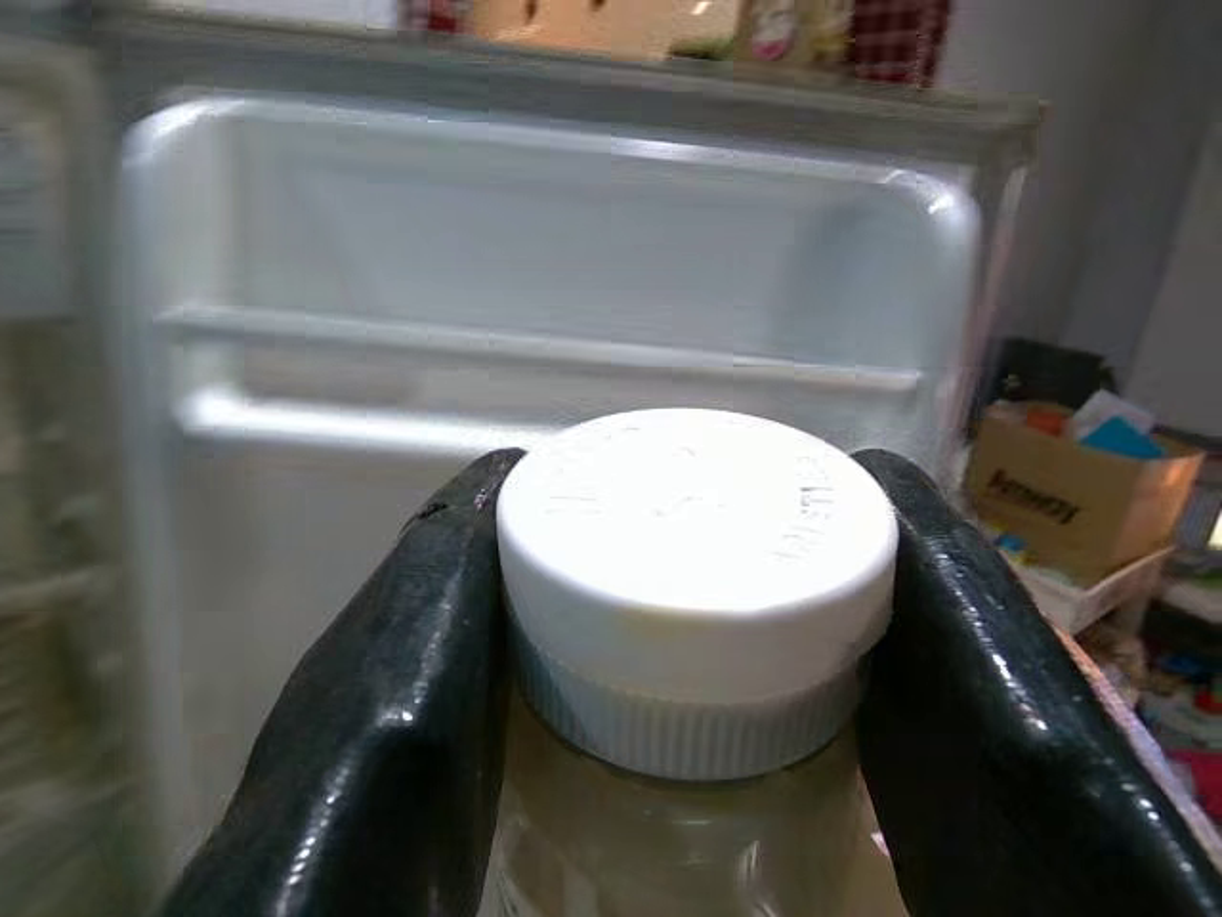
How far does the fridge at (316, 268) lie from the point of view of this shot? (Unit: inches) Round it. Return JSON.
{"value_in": 14}
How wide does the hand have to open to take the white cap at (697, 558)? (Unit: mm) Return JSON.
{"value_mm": 33}
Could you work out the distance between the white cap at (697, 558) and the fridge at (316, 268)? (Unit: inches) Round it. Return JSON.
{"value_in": 13}
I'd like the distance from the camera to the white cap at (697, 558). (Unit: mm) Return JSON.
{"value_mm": 64}
